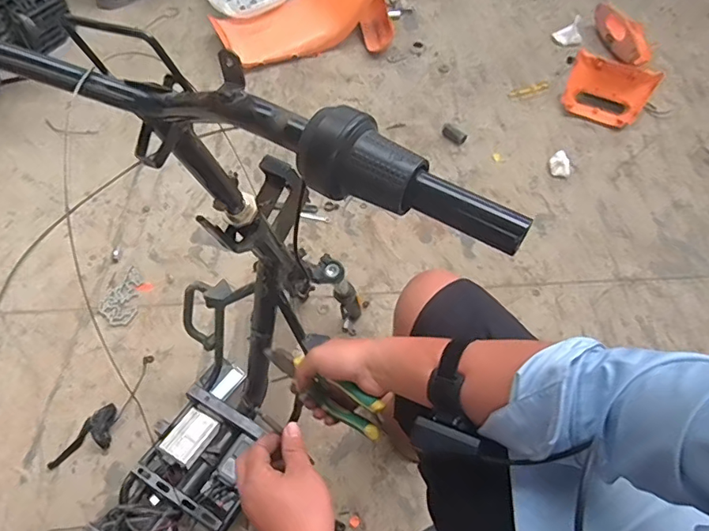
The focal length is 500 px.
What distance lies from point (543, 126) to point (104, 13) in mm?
1691

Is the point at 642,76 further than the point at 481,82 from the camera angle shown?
No

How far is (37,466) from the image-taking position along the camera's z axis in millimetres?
981

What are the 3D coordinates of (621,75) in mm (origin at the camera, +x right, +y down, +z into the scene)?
(801, -567, 1577)

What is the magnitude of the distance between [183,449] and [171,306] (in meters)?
0.413

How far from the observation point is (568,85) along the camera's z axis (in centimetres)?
165.3

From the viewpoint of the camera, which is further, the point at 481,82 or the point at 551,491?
the point at 481,82

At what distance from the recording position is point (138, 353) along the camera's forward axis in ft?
3.704

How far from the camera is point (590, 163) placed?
1503 mm

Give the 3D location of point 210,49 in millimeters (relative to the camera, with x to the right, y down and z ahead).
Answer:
(-516, -762, 1784)

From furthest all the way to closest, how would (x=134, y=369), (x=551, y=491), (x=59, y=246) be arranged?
(x=59, y=246), (x=134, y=369), (x=551, y=491)

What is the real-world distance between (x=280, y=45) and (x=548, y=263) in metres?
1.176

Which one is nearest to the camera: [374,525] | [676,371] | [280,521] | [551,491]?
[676,371]

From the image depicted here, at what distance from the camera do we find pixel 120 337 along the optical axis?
3.780 ft

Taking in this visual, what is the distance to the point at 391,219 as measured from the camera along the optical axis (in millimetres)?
1340

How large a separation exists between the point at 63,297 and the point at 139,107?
101.8cm

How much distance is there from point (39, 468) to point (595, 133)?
5.642ft

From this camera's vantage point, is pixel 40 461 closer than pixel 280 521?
No

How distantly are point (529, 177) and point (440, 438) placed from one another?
1.140 m

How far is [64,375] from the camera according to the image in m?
1.099

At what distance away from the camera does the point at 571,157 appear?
149.5 centimetres

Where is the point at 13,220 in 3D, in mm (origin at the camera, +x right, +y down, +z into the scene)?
(-965, -123, 1357)

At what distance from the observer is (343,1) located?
1776 millimetres
